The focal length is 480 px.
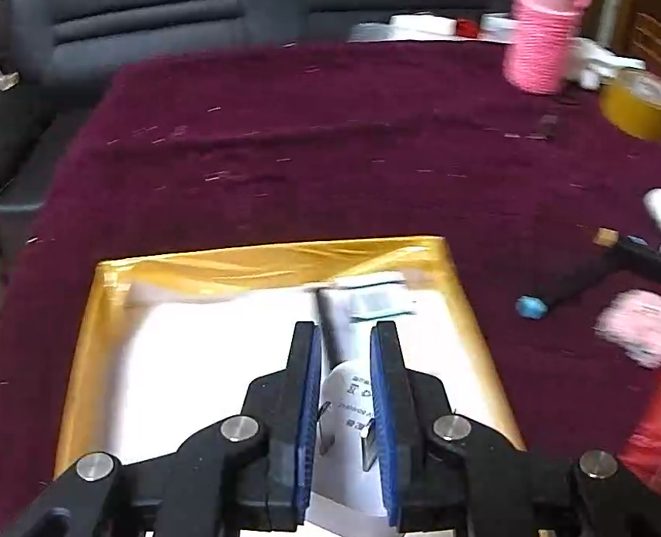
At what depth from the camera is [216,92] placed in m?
0.537

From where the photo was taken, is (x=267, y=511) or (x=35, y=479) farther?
(x=35, y=479)

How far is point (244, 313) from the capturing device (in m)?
0.307

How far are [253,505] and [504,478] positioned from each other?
4.1 cm

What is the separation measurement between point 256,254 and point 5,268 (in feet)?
3.840

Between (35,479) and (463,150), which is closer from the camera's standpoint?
(35,479)

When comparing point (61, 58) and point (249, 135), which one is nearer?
point (249, 135)

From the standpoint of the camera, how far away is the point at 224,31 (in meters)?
1.269

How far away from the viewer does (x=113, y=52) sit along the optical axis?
3.947ft

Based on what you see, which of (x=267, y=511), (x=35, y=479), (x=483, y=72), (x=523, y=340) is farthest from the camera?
(x=483, y=72)

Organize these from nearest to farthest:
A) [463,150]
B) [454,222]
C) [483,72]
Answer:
[454,222] → [463,150] → [483,72]

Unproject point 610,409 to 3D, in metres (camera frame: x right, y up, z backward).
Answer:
(0.179, -0.097, -0.260)

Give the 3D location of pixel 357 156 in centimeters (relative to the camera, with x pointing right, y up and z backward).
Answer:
(2.5, 10.7, -44.6)

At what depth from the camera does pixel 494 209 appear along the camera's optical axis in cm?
39.3

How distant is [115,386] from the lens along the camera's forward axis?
264 mm

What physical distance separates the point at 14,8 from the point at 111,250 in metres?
1.353

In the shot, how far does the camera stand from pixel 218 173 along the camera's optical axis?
42.6cm

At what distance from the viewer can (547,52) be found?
0.502m

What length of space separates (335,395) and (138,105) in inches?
20.03

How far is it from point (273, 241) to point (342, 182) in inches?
3.62

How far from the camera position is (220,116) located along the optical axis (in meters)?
0.497

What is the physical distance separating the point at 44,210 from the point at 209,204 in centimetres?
16.3

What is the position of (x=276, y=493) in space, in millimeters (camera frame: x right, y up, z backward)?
(-9, -38, -74)
